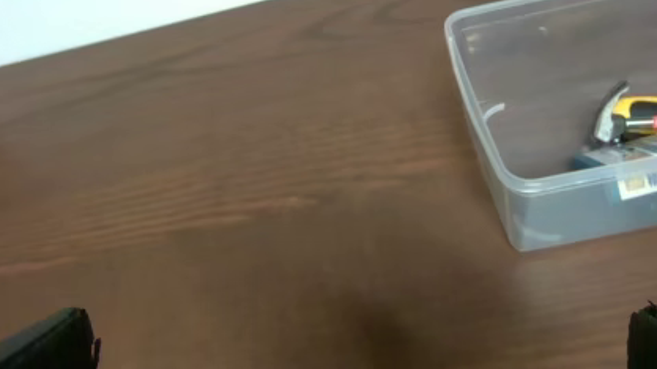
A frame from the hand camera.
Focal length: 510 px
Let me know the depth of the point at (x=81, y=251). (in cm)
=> From the viewpoint of this photo, the point at (x=81, y=251) is 47.8 cm away.
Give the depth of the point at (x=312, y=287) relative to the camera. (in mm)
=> Measured from the camera, the point at (x=312, y=287) is 396 mm away.
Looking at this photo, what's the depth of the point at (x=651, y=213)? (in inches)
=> The point at (x=651, y=213) lies at roughly 13.0 in from the camera.
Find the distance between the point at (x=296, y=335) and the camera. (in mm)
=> In camera coordinates, the point at (x=296, y=335) has a depth of 377 mm.
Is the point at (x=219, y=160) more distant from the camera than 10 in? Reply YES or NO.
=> YES
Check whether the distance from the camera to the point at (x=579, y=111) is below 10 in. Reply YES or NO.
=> NO
